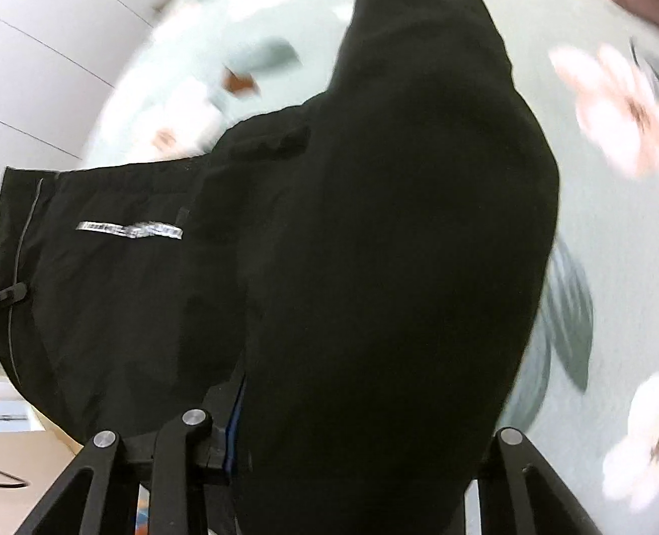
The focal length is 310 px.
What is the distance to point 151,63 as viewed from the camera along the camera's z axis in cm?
60.3

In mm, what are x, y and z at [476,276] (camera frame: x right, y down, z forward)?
(35, 2, 67)

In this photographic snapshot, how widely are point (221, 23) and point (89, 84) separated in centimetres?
107.1

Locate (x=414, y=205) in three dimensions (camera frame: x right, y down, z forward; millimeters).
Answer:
(21, -15, 74)

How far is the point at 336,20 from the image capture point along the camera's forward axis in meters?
0.379

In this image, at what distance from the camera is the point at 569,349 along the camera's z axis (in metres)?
0.190

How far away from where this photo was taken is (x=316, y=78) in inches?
14.12

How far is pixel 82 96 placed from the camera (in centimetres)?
96.4

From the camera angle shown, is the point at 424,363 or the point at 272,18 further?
the point at 272,18

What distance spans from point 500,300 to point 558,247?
22.1 cm

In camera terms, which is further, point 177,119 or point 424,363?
point 177,119

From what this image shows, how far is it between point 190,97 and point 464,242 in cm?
56.8

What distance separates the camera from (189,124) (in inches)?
17.11

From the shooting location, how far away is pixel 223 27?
0.503 meters

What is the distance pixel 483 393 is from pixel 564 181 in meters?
0.271

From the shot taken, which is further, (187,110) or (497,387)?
(187,110)

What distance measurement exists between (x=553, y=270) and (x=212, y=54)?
2.139 feet

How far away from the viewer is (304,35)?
393 mm

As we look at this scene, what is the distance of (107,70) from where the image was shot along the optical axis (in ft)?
3.254

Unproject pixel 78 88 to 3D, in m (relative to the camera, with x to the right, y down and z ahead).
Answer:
(-1.187, -0.903, 0.938)

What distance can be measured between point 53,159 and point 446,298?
1678 mm
